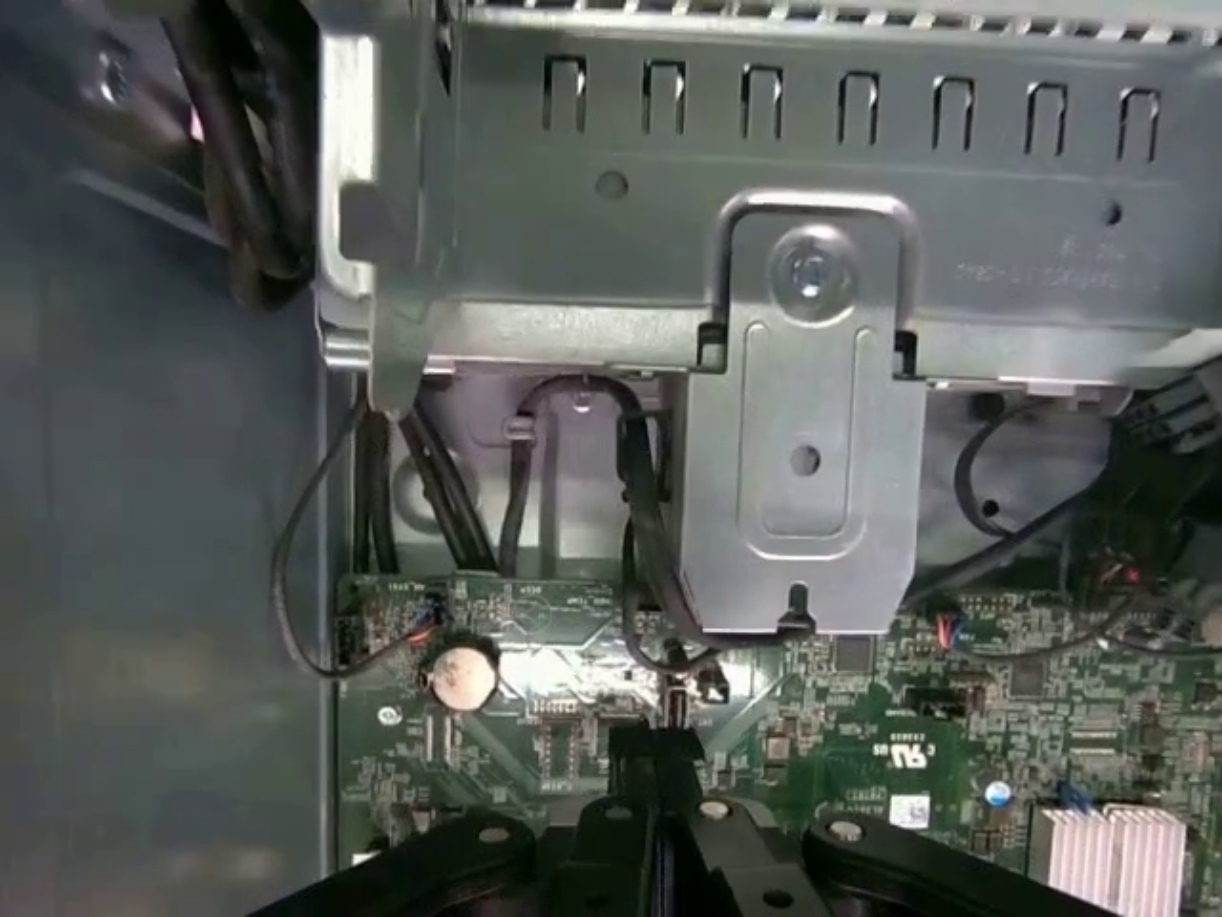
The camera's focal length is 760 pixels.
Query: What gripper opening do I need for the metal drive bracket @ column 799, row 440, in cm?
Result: Best guess: 5.1 centimetres.
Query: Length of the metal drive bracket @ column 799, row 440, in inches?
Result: Approximately 3.4 inches.
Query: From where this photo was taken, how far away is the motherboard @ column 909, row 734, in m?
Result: The depth is 0.248 metres.
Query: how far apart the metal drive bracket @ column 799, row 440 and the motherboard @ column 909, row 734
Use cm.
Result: 14.7 centimetres or so.
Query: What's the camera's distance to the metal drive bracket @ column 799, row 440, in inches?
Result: Looks like 6.0 inches.
